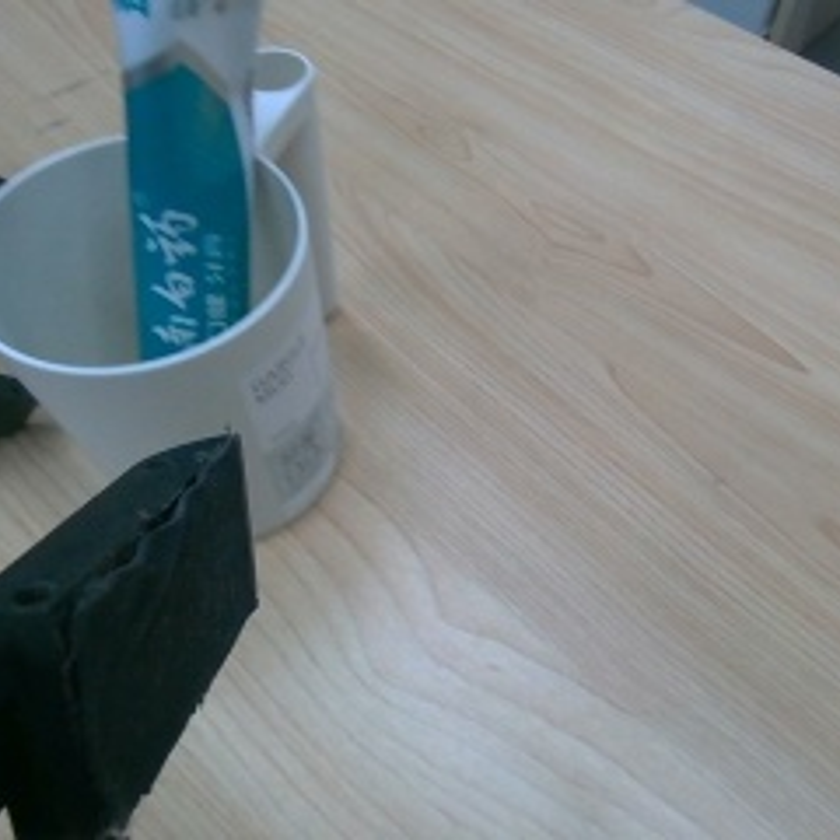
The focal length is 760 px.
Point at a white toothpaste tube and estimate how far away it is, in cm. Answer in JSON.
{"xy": [187, 40], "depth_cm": 14.9}
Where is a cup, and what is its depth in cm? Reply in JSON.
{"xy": [43, 281], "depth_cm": 19.4}
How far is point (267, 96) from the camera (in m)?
0.200
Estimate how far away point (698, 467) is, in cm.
26.0
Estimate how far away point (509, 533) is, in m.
0.243
